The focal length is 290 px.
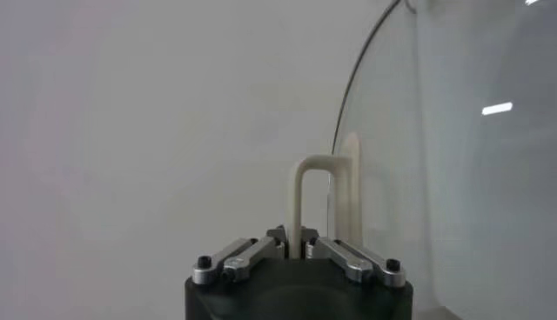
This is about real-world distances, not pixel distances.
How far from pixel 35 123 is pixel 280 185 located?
1.581 feet

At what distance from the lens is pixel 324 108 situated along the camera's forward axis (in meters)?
0.53

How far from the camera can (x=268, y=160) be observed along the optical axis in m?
0.53

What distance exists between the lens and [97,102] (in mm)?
548

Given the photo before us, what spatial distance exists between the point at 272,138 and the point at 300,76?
0.418ft

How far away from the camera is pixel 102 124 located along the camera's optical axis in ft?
1.78

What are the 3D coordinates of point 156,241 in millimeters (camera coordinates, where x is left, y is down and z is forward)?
(228, 142, 532)

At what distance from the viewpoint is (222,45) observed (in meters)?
0.55

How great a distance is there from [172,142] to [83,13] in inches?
12.74

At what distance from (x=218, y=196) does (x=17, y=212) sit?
370mm

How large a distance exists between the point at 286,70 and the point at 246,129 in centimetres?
13.3

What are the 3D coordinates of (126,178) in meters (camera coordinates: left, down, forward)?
(0.284, 0.026, 0.534)

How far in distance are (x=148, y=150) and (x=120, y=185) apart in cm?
8.2

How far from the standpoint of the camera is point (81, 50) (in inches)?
22.05

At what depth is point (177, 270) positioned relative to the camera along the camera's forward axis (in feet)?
1.74

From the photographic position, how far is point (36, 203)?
0.53m

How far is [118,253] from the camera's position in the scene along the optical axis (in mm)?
523

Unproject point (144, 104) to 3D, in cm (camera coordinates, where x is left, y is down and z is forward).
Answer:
(25.6, -11.5, 54.8)
